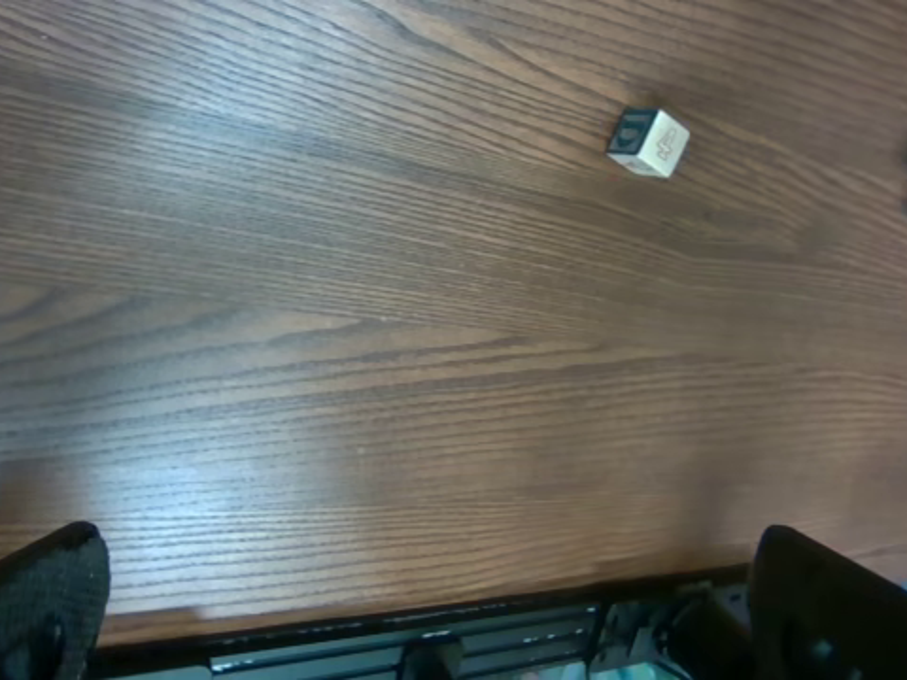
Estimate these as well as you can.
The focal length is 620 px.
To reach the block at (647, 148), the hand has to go right.
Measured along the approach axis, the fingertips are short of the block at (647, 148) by 0.299 metres.
